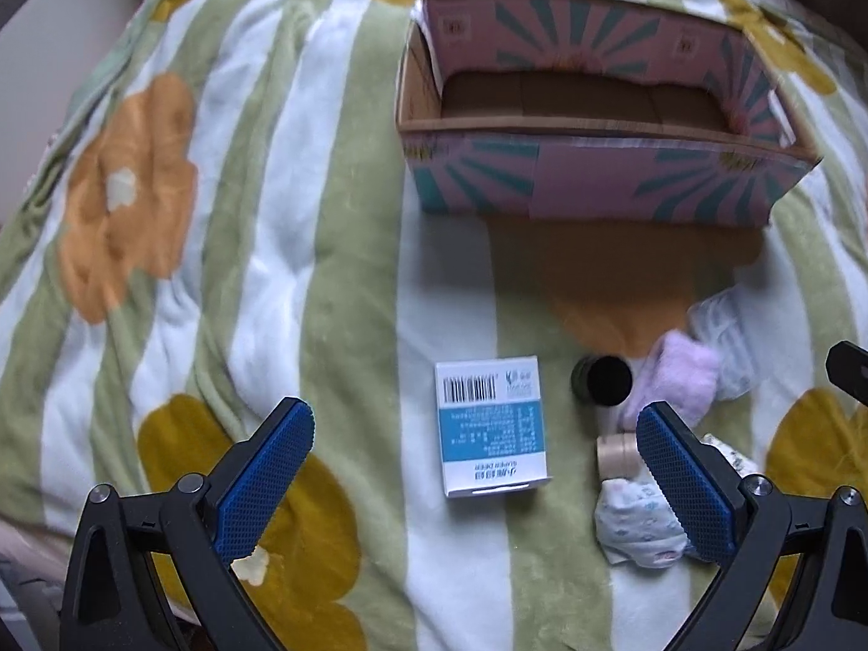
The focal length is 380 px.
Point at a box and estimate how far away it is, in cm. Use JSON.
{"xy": [492, 429], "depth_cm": 21.8}
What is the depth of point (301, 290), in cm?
27.4
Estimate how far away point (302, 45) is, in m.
0.34
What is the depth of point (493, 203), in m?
0.28
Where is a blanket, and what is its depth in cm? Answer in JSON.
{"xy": [221, 243], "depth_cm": 29.0}
